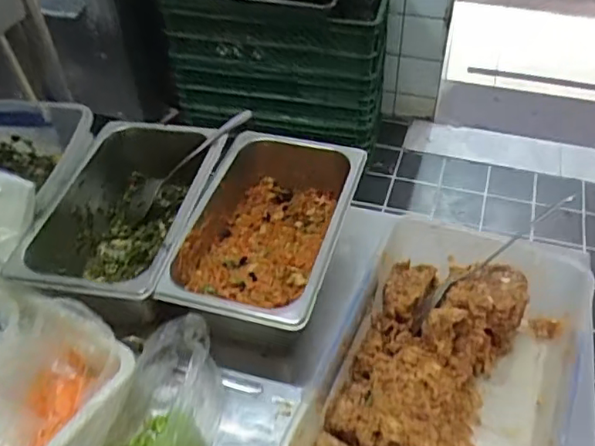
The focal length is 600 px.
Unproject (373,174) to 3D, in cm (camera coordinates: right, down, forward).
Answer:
(23.2, -14.6, 181.3)

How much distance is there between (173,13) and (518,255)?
1.322 metres

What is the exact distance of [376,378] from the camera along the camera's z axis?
1.784 ft

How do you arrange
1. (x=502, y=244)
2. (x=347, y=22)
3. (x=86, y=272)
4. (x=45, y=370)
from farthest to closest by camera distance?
(x=347, y=22) > (x=86, y=272) > (x=502, y=244) > (x=45, y=370)

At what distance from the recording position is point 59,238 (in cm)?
66.9

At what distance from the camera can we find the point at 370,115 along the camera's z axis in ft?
5.594

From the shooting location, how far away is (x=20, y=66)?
2.846 feet

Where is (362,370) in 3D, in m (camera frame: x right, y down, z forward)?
(0.062, 0.140, 0.569)

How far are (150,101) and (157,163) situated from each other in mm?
1147

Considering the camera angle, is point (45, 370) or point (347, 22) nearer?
point (45, 370)

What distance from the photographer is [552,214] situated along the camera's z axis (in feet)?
5.640

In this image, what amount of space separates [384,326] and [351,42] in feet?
3.663

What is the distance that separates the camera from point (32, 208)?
0.625 m

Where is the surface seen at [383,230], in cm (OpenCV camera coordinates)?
(10.5, 0.9, 73.2)

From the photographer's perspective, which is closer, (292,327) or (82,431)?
(82,431)

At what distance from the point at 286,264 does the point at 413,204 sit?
1.183 meters

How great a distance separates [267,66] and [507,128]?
834 millimetres

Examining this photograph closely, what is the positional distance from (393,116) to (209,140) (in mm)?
1372

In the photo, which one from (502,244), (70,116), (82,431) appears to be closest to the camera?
(82,431)

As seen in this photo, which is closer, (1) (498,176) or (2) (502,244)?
(2) (502,244)

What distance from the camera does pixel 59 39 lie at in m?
1.607

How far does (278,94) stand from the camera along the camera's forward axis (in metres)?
1.730

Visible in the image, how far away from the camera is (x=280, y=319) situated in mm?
537
